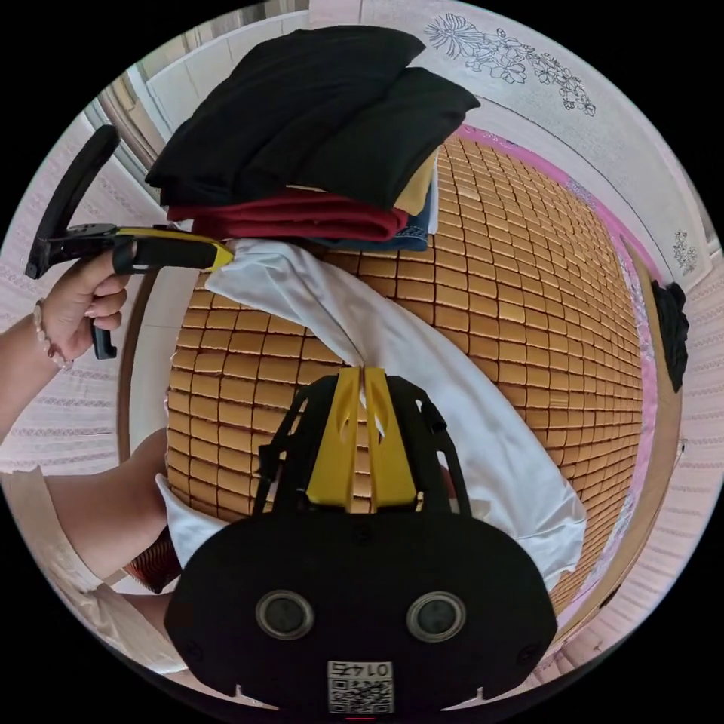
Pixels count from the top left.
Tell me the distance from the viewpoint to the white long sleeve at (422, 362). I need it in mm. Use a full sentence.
The camera is separated from the white long sleeve at (422, 362) by 193 millimeters.

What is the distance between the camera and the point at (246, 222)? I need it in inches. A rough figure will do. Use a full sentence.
Seen from the camera, the point at (246, 222) lies at a depth of 6 inches.

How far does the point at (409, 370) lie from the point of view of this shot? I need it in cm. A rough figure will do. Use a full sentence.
The estimated depth of the point at (409, 370) from the camera is 19 centimeters.

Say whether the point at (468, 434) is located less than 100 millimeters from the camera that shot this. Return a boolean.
False

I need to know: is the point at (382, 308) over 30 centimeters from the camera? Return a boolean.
False

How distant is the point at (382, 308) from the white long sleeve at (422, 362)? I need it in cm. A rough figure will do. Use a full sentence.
A string stretched from the white long sleeve at (422, 362) to the point at (382, 308) would measure 6 centimeters.

